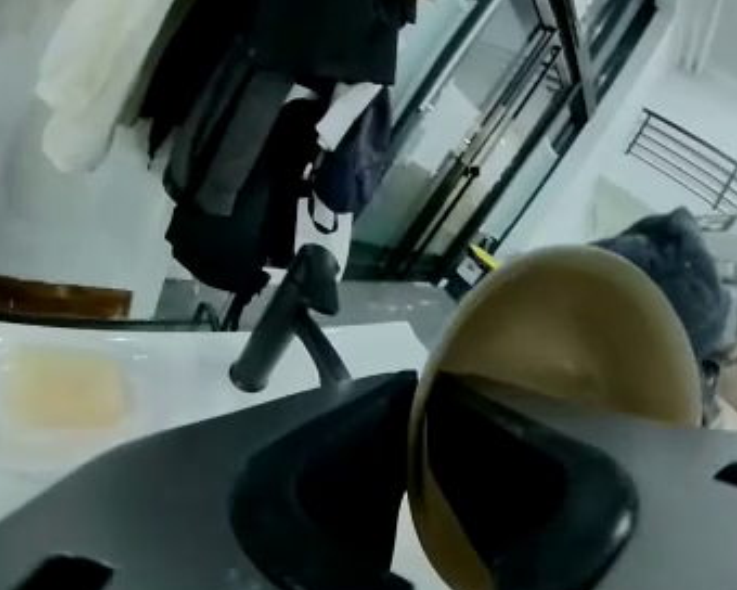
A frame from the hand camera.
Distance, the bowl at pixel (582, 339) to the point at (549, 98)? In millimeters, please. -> 3051 mm.
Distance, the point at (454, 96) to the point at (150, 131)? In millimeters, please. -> 1635 mm.
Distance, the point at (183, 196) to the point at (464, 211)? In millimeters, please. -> 2387 mm.
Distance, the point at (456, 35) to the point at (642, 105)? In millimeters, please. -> 3502 mm.
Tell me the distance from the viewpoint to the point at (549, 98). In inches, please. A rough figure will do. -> 87 in.
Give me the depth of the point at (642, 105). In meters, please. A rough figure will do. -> 2.79 m.
